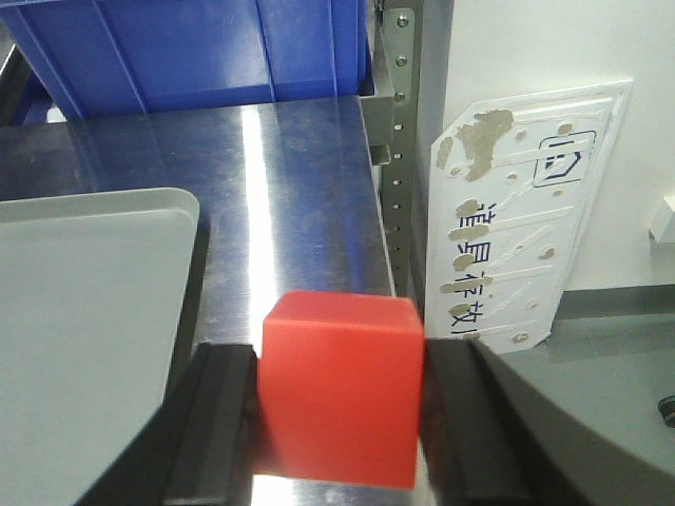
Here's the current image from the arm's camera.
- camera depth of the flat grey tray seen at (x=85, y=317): 34.1 cm.
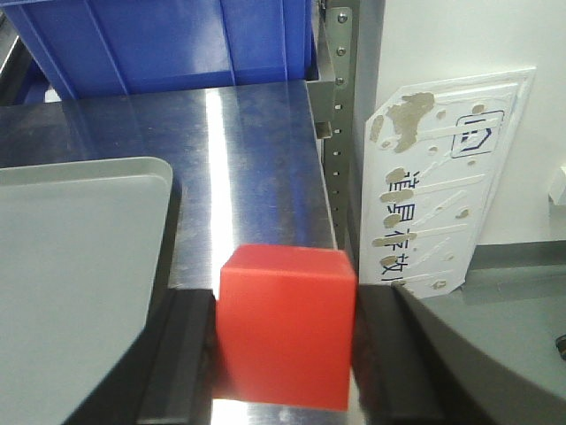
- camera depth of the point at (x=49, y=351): 29.5 cm.
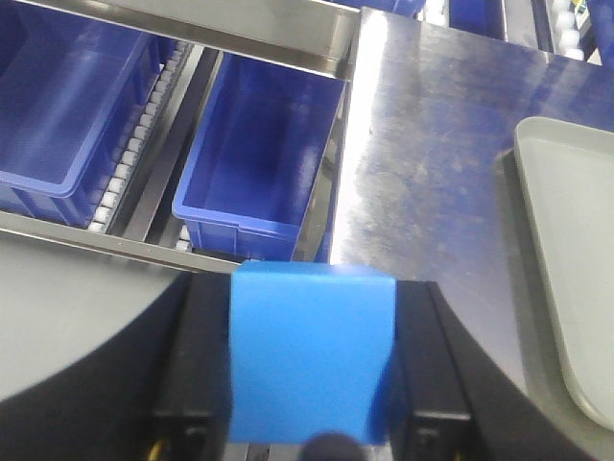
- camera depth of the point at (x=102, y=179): 90.9 cm.
